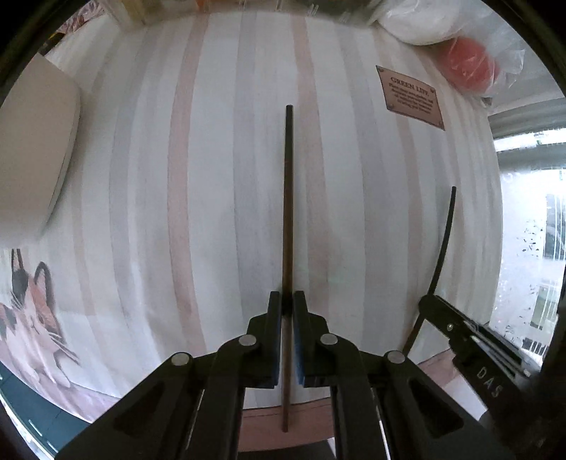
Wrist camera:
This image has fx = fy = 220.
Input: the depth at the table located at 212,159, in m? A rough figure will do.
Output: 0.11 meters
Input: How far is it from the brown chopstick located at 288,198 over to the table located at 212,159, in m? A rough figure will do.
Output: 0.05 meters
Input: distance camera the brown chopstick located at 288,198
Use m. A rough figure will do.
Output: 0.12 meters
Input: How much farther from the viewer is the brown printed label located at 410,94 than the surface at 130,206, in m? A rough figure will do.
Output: 0.03 meters
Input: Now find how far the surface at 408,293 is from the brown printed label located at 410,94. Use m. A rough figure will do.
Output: 0.16 meters
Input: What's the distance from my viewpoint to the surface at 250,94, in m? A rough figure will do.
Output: 0.11 meters
